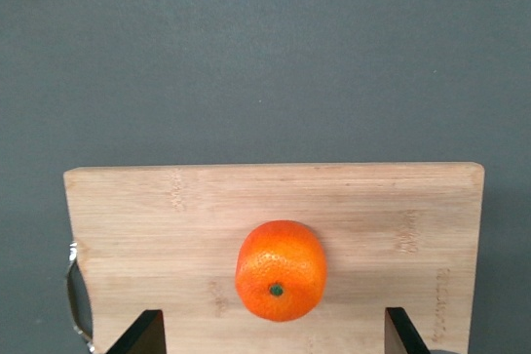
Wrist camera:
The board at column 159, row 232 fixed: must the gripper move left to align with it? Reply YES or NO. YES.
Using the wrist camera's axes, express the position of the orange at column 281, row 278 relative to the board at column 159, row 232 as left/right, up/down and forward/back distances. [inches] 4.0 inches right / 0.9 inches down / 2.2 inches back.
